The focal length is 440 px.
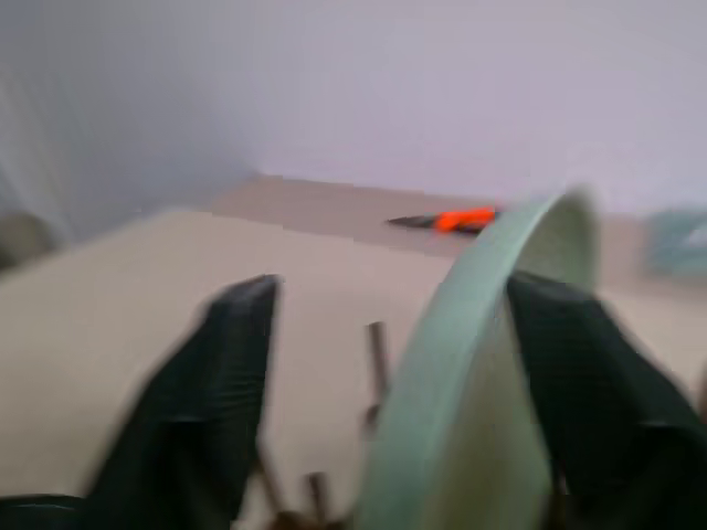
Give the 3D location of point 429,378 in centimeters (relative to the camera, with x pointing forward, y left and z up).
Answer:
(8.8, -1.6, -2.3)

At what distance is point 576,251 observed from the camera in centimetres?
17.7

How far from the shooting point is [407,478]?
0.264 feet

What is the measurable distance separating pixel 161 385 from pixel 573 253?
0.165 meters

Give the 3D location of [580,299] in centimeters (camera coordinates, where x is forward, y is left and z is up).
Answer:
(7.6, -4.1, -0.6)

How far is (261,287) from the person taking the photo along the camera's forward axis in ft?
0.297

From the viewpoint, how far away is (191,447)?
0.062 m

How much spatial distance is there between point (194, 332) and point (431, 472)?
0.049 meters

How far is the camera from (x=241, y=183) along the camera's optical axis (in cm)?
88.0

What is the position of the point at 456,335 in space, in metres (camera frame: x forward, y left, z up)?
(0.092, -0.023, -0.015)

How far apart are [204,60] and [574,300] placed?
875 millimetres

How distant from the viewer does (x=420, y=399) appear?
86 millimetres

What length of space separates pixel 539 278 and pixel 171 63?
92.2cm

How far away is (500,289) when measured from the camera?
0.319 ft

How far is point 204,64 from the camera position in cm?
80.4

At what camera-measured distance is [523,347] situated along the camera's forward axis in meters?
0.086
